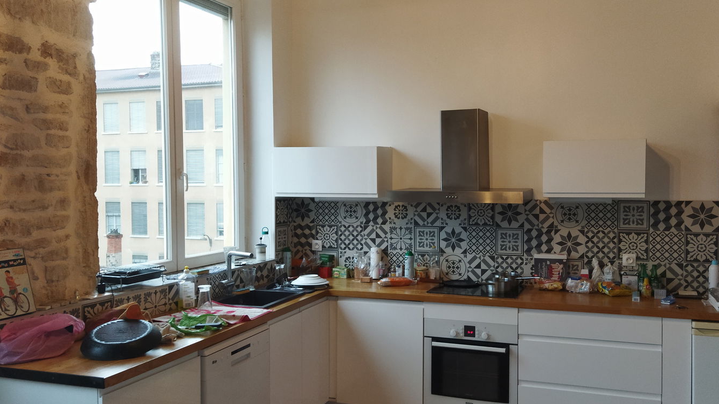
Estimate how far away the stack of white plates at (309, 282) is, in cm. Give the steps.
Endpoints: (291, 281), (328, 282)
True size ≈ 25.7 cm
Size in the image = √((328 − 291)² + (282 − 281)²) = 37 px
Focal length ≈ 670 px
Depth = focal length × true size / size in the image = 670 × 25.7 / 37 = 465.4 cm
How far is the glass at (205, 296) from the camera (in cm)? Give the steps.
Endpoints: (201, 284), (200, 308)
True size ≈ 13.4 cm
Size in the image = √((201 − 200)² + (308 − 284)²) = 24 px
Depth = focal length × true size / size in the image = 670 × 13.4 / 24 = 374.1 cm
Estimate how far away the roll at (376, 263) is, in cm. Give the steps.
Endpoints: (376, 247), (375, 279)
True size ≈ 23.6 cm
Size in the image = √((376 − 375)² + (279 − 247)²) = 32 px
Depth = focal length × true size / size in the image = 670 × 23.6 / 32 = 494.1 cm
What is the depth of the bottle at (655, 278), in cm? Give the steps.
Endpoints: (654, 264), (653, 296)
True size ≈ 19.9 cm
Size in the image = √((654 − 653)² + (296 − 264)²) = 32 px
Depth = focal length × true size / size in the image = 670 × 19.9 / 32 = 416.7 cm
